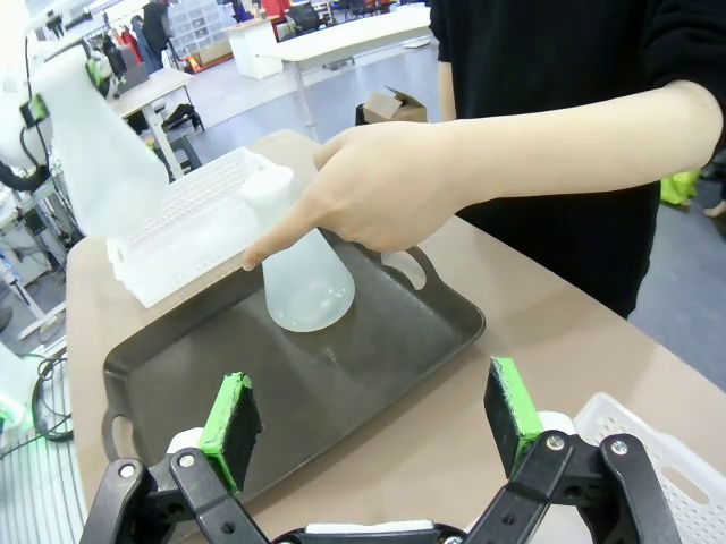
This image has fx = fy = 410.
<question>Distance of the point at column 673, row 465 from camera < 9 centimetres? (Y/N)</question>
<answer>N</answer>
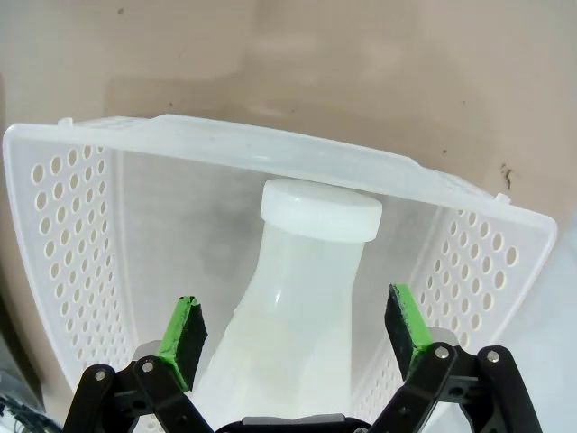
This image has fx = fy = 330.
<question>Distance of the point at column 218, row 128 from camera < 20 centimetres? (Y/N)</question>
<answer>Y</answer>
